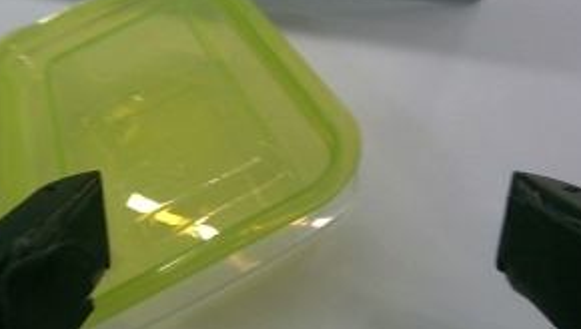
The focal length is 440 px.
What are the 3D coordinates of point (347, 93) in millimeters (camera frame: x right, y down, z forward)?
(26, -33, 202)

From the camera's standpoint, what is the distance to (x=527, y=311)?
138mm

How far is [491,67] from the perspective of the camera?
0.196 m

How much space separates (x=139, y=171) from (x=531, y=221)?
0.158 meters

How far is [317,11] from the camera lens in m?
0.240

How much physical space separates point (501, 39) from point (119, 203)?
7.38 inches

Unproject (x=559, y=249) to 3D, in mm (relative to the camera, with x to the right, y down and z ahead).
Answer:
(46, 15, 77)

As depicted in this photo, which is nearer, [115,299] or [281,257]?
[115,299]

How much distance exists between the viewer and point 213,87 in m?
0.214

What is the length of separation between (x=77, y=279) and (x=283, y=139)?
123mm

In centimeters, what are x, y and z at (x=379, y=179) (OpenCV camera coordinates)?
(3.5, 0.6, 17.3)

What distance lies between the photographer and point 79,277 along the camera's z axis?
76mm

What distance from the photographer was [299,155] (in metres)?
0.183

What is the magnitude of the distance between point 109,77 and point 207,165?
0.286 feet

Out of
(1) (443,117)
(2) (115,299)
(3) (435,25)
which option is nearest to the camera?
(2) (115,299)

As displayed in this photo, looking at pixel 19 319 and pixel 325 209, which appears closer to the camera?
pixel 19 319

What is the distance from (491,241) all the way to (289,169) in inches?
3.09

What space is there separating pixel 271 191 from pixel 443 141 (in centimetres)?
7.2

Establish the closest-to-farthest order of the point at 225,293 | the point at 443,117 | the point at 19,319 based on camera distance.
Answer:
1. the point at 19,319
2. the point at 225,293
3. the point at 443,117

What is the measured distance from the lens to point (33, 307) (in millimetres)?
63

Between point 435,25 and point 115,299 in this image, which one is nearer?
point 115,299

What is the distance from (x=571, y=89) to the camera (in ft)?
0.601

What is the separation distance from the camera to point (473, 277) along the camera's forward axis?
0.146 metres
